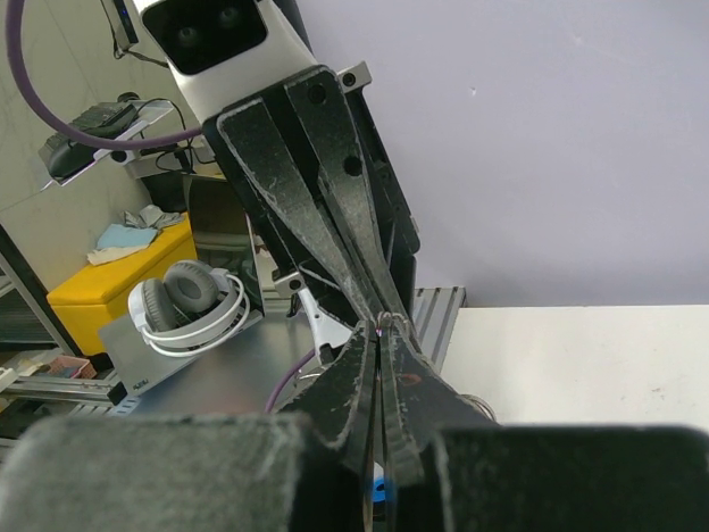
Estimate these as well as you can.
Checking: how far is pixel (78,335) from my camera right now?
Its depth is about 97.9 in.
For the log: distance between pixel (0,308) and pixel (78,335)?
approx 21.2 in
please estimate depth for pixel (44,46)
It's roughly 91.8 in from the lens.
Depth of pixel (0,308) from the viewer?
The depth is 104.9 in.
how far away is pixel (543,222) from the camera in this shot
About 27.4 in.
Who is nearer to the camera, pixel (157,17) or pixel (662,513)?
pixel (662,513)
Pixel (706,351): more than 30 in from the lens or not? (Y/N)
N
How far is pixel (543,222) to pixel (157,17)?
Around 24.4 in, point to point.
